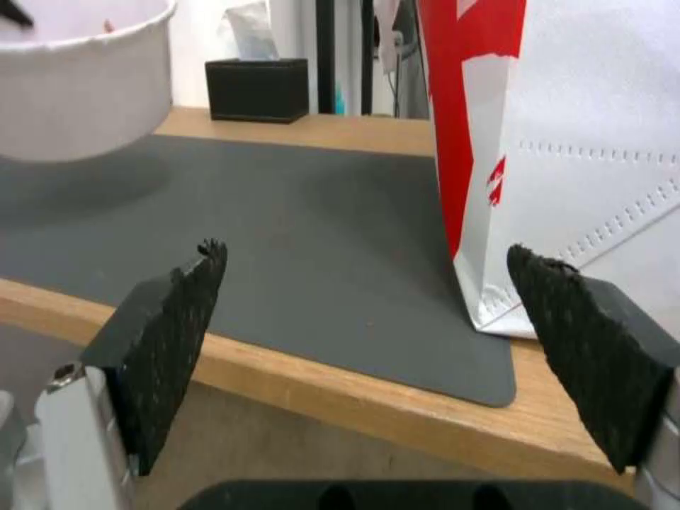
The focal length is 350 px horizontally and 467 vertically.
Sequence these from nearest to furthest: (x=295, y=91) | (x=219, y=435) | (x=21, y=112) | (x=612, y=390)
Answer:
(x=612, y=390) < (x=21, y=112) < (x=295, y=91) < (x=219, y=435)

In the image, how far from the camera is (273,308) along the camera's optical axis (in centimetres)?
26.4

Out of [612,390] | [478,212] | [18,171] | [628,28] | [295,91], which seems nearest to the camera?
[612,390]

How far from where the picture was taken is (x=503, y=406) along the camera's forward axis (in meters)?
0.19

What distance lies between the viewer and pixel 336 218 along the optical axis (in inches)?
14.95

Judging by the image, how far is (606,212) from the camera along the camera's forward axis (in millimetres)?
190

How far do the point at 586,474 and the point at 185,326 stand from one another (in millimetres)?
196

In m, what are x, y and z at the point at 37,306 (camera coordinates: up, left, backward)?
(-0.033, 0.259, -0.290)

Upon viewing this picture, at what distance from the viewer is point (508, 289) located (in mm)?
220

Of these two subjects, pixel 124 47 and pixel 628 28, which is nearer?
pixel 628 28

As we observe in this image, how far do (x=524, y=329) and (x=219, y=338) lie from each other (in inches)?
8.16

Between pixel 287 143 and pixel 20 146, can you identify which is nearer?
pixel 20 146

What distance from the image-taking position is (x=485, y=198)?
8.43 inches

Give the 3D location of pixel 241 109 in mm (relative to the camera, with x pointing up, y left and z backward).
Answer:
(250, 227, -780)

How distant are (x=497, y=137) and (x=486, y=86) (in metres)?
0.02

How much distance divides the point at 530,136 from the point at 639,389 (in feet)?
0.47

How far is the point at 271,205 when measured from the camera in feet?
1.35

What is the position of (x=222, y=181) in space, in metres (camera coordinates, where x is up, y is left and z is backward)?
(0.077, 0.165, -0.479)

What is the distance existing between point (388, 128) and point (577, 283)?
0.64 m

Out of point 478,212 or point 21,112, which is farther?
point 21,112

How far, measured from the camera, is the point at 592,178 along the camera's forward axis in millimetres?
188

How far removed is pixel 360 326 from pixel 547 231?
0.13 meters

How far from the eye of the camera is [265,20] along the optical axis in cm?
72.5
